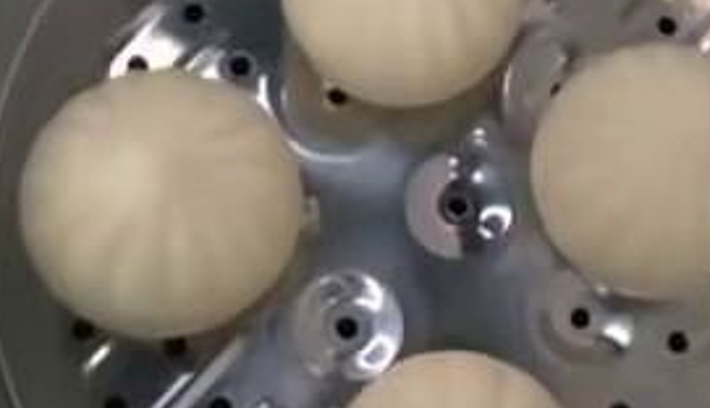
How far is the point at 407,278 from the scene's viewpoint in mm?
257

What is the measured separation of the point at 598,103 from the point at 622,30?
0.049 meters

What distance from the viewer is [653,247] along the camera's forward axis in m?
0.227

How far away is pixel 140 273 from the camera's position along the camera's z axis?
0.744 feet

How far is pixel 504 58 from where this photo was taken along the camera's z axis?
0.273 m

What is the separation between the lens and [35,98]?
26.5 centimetres

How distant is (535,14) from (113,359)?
0.166m

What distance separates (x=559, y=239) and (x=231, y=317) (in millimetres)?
98

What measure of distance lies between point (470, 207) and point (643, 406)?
7.8 centimetres

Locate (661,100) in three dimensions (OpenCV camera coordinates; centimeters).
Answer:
(8.1, -2.7, 22.8)

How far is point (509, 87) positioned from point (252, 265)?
0.098 m

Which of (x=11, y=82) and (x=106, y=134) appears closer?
(x=106, y=134)

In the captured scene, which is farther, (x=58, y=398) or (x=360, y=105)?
(x=360, y=105)

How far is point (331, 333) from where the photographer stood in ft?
0.830

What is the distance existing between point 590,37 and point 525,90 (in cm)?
2.7

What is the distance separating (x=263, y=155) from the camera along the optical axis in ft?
0.785

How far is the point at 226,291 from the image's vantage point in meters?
0.235

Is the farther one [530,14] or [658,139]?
[530,14]

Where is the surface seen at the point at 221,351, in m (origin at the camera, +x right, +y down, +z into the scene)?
(-0.039, 0.044, 0.253)

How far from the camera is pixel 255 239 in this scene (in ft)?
0.769

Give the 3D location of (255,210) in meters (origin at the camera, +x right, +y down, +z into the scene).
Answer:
(-0.026, 0.002, 0.234)
